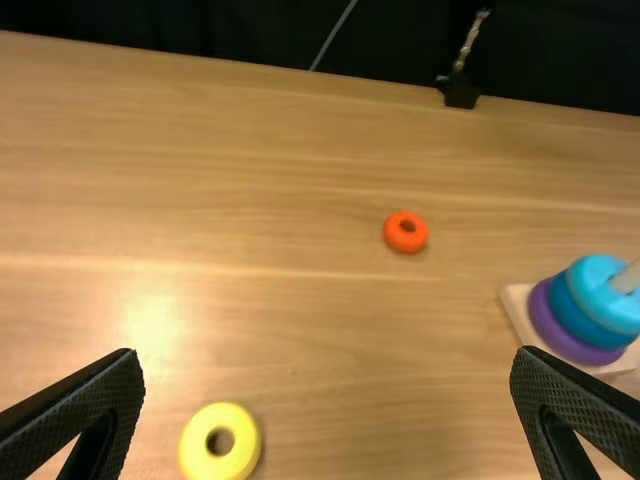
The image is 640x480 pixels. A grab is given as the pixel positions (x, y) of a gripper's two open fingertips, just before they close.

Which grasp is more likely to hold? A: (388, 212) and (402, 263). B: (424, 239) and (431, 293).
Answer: A

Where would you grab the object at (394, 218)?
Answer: [[372, 223], [433, 252]]

